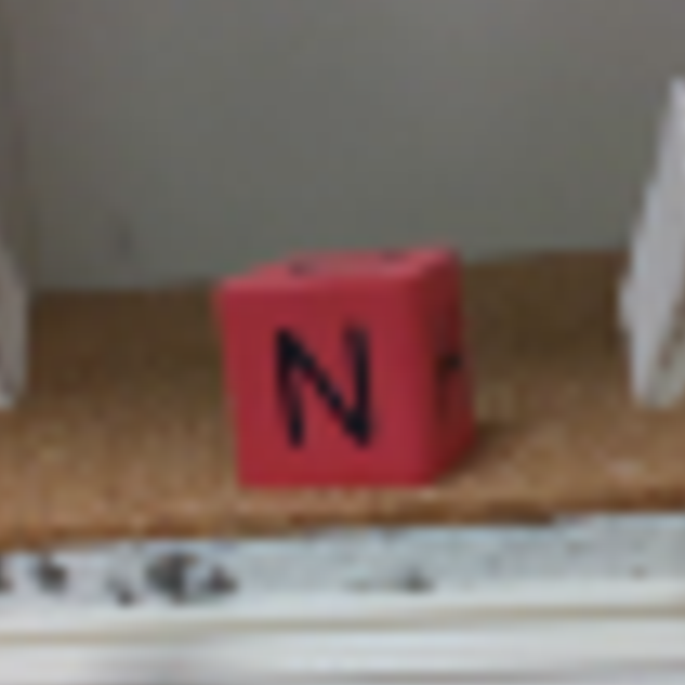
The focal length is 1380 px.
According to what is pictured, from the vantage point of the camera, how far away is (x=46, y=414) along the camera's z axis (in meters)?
0.32

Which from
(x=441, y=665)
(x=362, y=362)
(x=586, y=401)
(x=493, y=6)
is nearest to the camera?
(x=441, y=665)

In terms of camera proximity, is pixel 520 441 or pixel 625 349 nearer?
pixel 520 441

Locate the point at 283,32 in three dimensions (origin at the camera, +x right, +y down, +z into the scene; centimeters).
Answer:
(-2.2, -11.7, 52.3)

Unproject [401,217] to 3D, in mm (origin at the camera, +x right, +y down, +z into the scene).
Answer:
(23, -48, 530)

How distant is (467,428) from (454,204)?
11.21 inches

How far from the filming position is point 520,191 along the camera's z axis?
0.53 meters

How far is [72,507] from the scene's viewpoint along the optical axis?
0.789 ft

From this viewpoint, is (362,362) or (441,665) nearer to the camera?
(441,665)

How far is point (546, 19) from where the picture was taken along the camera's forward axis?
51.3cm

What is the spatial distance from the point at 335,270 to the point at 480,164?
0.30 metres

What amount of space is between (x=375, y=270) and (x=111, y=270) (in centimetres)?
33.2

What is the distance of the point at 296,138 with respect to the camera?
20.82 inches

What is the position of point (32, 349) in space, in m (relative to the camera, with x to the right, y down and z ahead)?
(-0.092, 0.002, 0.416)

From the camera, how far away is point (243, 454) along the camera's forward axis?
23.6cm

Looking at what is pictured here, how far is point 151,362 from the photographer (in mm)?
375

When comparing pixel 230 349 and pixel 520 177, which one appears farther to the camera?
pixel 520 177

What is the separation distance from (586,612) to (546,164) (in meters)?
0.34

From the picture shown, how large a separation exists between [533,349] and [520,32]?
0.701ft

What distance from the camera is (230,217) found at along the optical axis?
536 mm

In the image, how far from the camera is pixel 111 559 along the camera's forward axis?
0.746 ft

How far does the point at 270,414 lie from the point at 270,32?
318mm

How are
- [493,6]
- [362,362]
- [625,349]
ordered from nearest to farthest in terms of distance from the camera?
1. [362,362]
2. [625,349]
3. [493,6]
